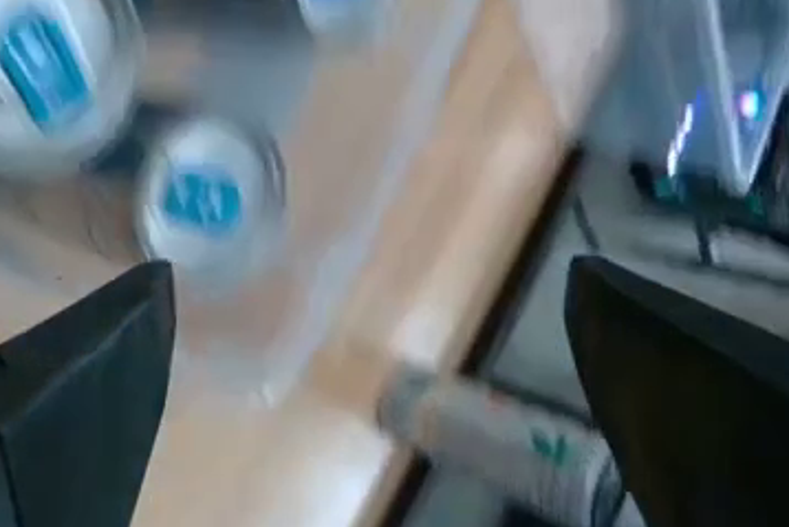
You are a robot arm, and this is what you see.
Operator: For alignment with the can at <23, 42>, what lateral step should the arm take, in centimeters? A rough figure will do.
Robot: 7 cm left
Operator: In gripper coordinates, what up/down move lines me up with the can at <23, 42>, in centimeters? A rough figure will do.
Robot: 3 cm up
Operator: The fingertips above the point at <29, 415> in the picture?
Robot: yes
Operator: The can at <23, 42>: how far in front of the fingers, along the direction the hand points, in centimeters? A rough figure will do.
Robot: approx. 5 cm
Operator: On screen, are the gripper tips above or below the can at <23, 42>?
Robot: below
